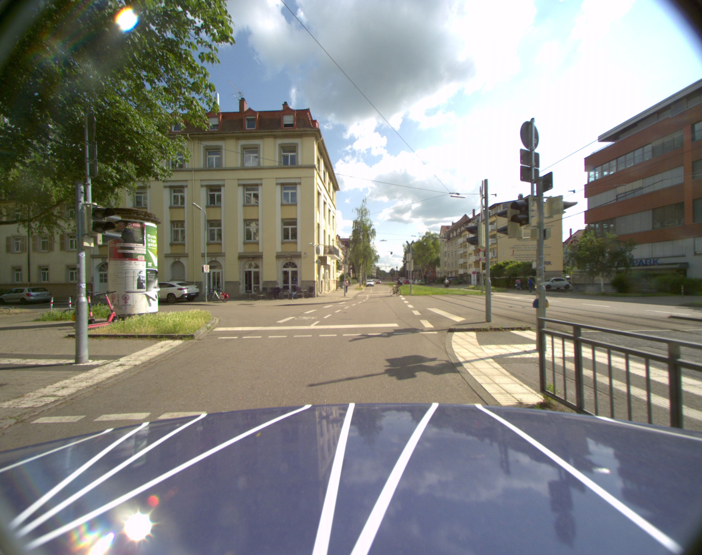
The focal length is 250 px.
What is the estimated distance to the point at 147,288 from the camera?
940 cm

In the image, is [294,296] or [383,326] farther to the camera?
[294,296]

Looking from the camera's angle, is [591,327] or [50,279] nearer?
[591,327]

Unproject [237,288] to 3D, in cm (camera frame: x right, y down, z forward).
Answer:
(-1069, 74, 2298)

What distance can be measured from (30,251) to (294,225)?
88.7 ft

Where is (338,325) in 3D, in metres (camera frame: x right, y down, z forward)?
(-0.53, 1.68, 9.28)

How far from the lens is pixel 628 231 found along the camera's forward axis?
33885mm

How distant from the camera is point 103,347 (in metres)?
6.32

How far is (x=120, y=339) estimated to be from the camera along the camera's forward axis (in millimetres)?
6912

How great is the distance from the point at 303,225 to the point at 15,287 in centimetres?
3113

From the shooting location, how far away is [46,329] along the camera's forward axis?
29.8 ft

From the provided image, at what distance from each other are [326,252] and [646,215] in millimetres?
41478

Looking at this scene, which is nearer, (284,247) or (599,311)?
(599,311)

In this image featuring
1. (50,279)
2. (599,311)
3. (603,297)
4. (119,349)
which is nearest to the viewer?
(119,349)

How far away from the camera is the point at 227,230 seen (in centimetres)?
2296

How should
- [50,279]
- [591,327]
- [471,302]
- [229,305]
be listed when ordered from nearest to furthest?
[591,327] < [471,302] < [229,305] < [50,279]

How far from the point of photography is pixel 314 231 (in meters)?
22.7

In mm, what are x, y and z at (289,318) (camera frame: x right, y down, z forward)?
(-2814, 1722, 11100)

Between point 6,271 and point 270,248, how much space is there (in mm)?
28897

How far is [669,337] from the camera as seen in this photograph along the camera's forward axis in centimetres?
679

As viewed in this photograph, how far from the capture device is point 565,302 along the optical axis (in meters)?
16.8

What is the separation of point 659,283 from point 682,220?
1294 cm

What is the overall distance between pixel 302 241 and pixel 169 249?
41.6ft
